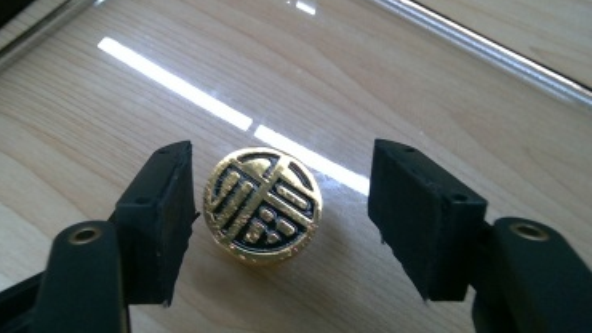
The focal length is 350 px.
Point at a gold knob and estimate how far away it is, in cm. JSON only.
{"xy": [261, 194], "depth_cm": 10.8}
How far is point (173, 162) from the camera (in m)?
0.084
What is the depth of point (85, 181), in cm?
12.6
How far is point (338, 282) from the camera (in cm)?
11.5
